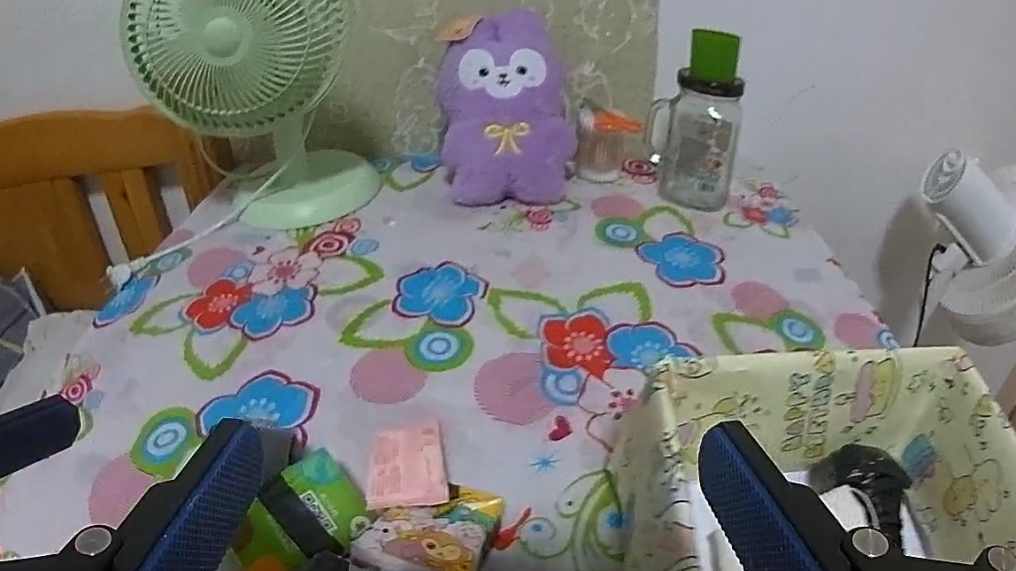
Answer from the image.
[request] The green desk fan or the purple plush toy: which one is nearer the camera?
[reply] green desk fan
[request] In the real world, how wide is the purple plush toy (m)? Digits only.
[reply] 0.125
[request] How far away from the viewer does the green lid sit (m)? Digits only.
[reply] 0.474
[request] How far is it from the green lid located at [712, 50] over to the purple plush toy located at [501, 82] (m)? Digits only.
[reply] 0.220
